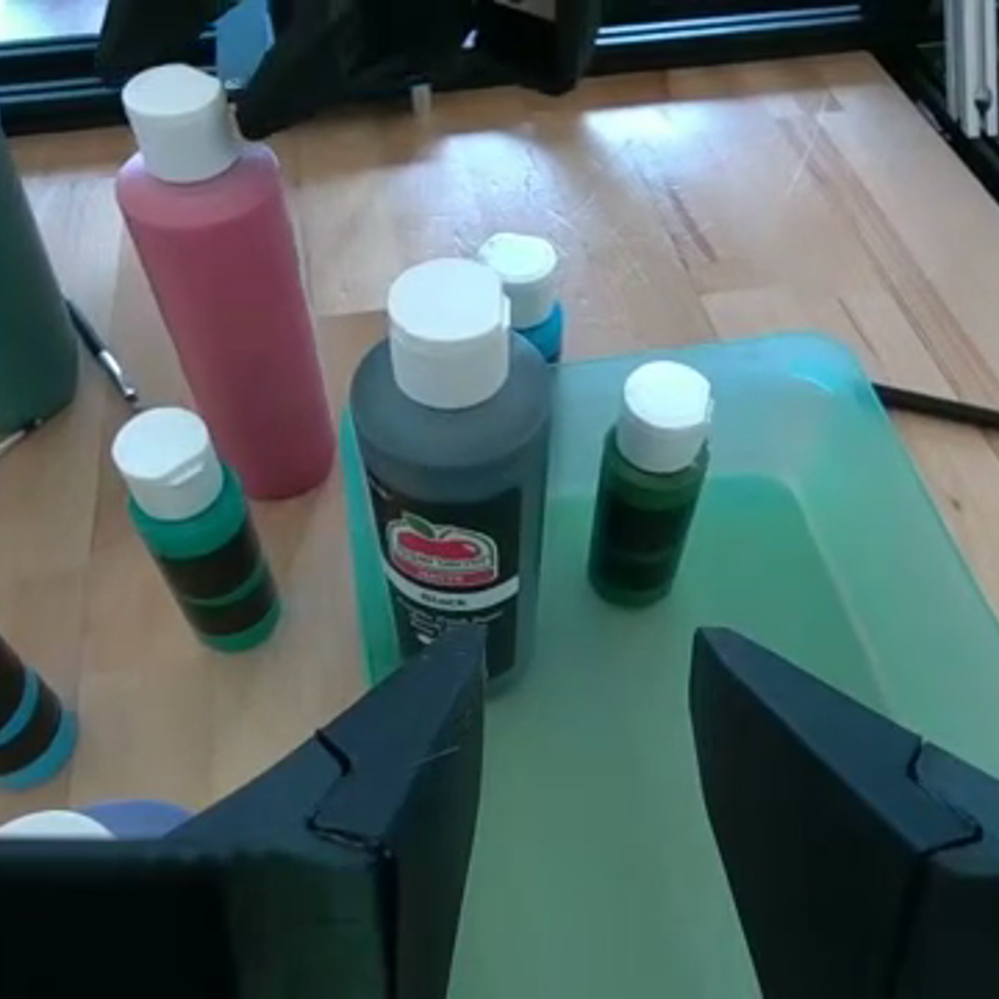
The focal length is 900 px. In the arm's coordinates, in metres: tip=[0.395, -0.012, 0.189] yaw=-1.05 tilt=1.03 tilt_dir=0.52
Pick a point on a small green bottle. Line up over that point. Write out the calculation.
Small green bottle: pixel (656, 487)
Going straight down, the gripper lands at: (537, 994)
Error right in the picture ≈ 0.036 m
Error up in the picture ≈ 0.128 m
Picture right, in the arm's axes = (cos(yaw), sin(yaw)) = (cos(-1.05), sin(-1.05)) = (0.498, -0.867)
Picture up, in the arm's axes = (-sin(yaw), cos(yaw)) = (0.867, 0.498)
Move = error right · picture right + error up · picture up = 0.036 · (0.498, -0.867) + 0.128 · (0.867, 0.498) = (0.129, 0.033) m
Goal = tip + move = (0.395, -0.012) + (0.129, 0.033) = (0.524, 0.021) m
Length of the move = √(0.129² + 0.033²) = 0.133 m
Lined up before the move (within 0.02 m)? 0.133 ≥ 0.02, so no
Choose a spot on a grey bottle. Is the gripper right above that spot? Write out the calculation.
Grey bottle: pixel (448, 475)
Going straight down, the gripper lands at: (537, 994)
Error right in the picture ≈ -0.023 m
Error up in the picture ≈ 0.082 m
Picture right, in the arm's axes = (cos(yaw), sin(yaw)) = (cos(-1.05), sin(-1.05)) = (0.498, -0.867)
Picture up, in the arm's axes = (-sin(yaw), cos(yaw)) = (0.867, 0.498)
Move = error right · picture right + error up · picture up = -0.023 · (0.498, -0.867) + 0.082 · (0.867, 0.498) = (0.060, 0.061) m
Goal = tip + move = (0.395, -0.012) + (0.060, 0.061) = (0.455, 0.049) m
Length of the move = √(0.060² + 0.061²) = 0.086 m
Lined up (within 0.02 m)? 0.086 ≥ 0.02, so no
